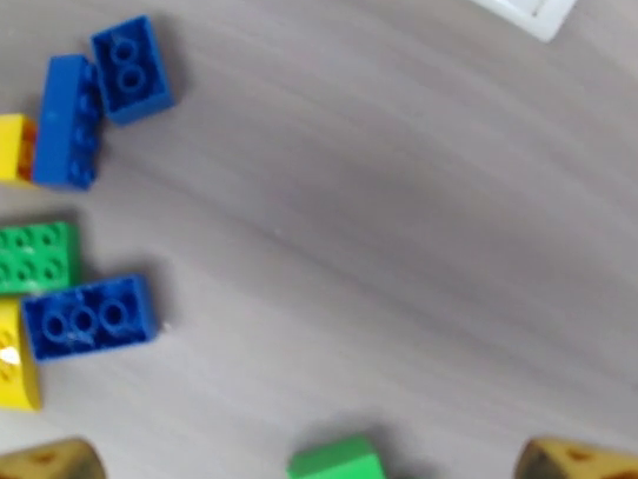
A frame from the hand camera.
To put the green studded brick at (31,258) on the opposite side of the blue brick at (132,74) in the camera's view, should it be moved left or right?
Right.
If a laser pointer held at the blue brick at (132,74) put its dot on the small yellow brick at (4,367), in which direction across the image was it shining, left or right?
Left.
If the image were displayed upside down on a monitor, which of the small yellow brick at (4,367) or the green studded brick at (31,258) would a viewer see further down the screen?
The green studded brick.
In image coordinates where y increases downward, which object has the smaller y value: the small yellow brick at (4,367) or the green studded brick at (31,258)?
The green studded brick.
